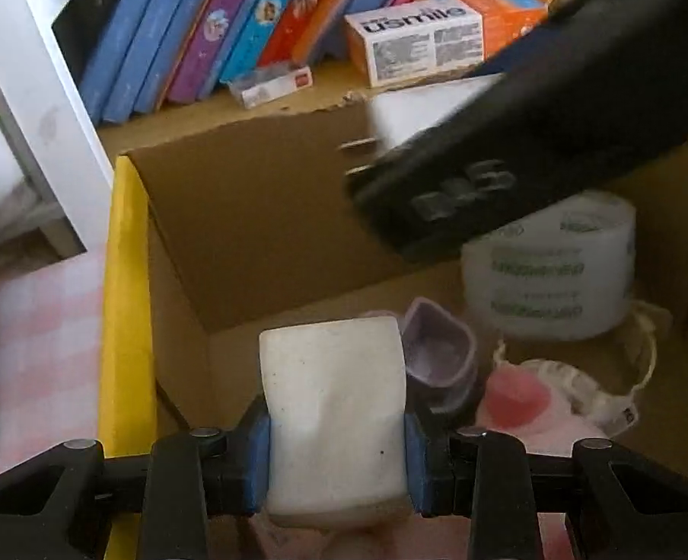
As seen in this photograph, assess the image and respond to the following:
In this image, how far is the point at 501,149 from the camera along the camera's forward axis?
87 millimetres

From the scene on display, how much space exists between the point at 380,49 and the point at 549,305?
229mm

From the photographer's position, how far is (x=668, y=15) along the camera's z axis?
64 millimetres

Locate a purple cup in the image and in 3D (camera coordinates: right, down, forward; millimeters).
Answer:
(437, 350), at (38, 29, 229)

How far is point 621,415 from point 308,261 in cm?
16.1

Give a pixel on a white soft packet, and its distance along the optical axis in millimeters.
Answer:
(334, 414), 134 millimeters

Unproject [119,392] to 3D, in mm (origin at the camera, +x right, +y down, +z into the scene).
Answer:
(-58, 29, 136)

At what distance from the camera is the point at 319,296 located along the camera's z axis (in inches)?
11.78

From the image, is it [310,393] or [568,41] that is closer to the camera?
[568,41]

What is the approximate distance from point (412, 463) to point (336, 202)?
161 millimetres

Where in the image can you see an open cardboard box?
[250,232]

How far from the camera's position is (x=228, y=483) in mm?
96

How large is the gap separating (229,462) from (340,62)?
14.29 inches

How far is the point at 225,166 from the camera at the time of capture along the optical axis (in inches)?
9.15

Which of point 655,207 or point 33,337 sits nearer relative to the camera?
point 655,207

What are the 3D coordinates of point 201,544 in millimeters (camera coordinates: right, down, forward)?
(-19, 35, 67)

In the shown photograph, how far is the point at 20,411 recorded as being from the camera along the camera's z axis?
277mm

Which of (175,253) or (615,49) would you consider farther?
(175,253)

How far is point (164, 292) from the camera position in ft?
0.720

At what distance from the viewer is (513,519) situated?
72 mm
